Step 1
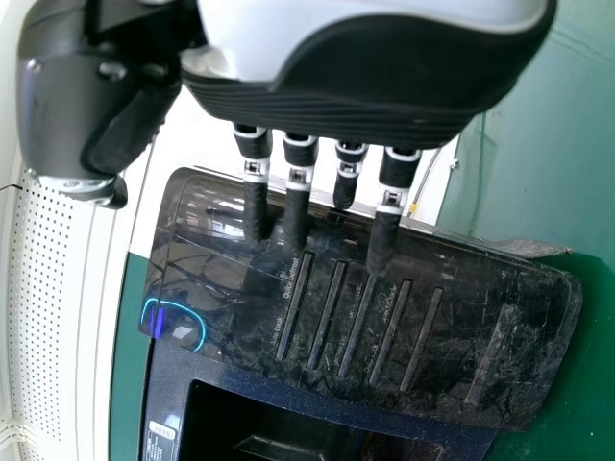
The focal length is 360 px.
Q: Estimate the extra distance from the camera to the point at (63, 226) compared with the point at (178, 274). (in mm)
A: 407
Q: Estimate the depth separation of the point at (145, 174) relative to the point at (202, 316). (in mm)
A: 409
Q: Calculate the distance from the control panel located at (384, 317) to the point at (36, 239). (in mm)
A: 748
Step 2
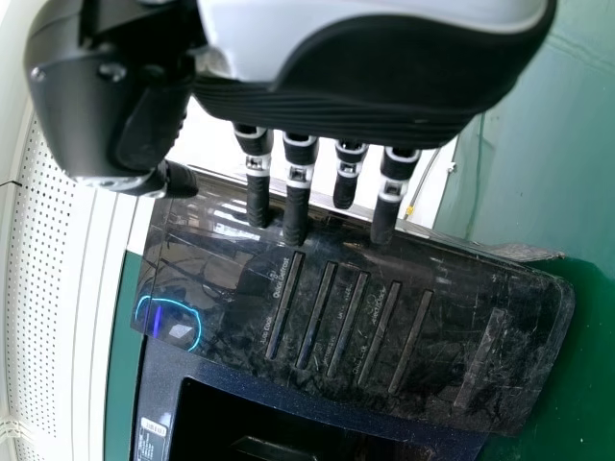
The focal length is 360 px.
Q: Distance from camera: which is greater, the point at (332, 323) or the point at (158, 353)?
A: point at (158, 353)
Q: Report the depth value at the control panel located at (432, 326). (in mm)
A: 176
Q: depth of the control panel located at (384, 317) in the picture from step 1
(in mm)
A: 176
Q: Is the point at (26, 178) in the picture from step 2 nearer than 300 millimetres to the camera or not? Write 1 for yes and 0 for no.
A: 0
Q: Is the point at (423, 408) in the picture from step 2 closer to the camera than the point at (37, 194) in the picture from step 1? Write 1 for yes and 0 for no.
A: 1
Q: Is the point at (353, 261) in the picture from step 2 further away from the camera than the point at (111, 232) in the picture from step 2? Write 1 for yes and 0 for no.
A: 0
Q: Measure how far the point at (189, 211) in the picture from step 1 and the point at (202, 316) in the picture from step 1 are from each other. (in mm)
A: 56
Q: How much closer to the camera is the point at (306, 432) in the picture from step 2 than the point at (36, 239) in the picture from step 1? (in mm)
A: 87
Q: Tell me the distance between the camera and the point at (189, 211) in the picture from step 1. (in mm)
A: 179
